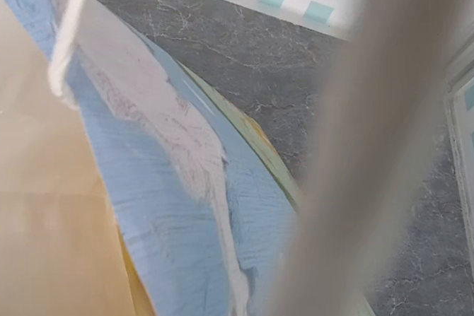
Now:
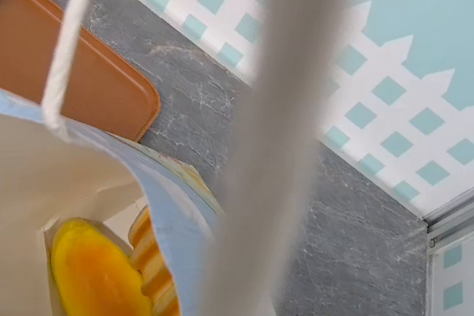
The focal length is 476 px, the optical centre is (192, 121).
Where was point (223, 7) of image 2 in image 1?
out of view
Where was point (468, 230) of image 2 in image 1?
out of view
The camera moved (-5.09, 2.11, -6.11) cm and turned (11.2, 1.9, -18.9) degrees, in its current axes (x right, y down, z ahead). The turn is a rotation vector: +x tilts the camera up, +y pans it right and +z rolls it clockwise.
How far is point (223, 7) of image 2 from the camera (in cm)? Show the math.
Same point in image 1: out of view, so can't triangulate
Depth ≈ 60.6 cm
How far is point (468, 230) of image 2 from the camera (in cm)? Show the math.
Same point in image 1: out of view, so can't triangulate
Depth ≈ 61.9 cm
